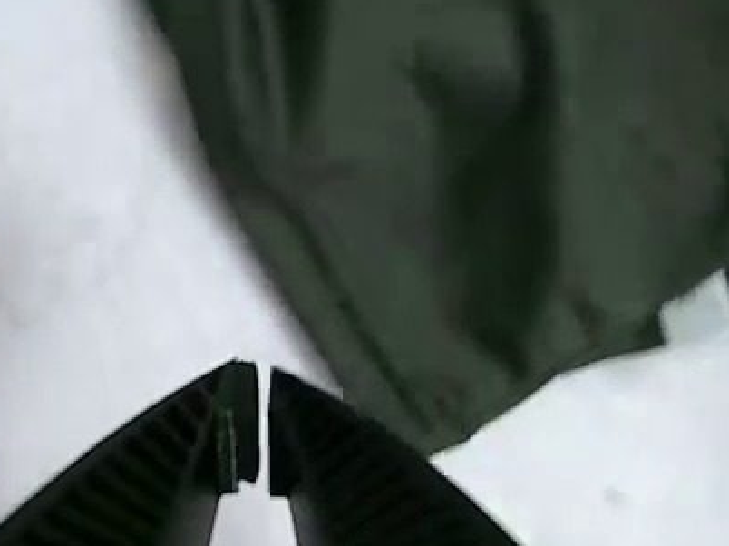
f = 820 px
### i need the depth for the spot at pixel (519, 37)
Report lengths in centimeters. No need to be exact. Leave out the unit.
20

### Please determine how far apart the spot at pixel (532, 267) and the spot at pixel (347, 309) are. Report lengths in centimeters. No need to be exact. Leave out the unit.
5

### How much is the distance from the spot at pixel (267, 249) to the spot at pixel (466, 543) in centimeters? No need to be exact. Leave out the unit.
14

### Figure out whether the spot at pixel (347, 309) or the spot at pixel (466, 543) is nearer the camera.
spot at pixel (466, 543)

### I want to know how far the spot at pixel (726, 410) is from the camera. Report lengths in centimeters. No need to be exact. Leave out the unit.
23

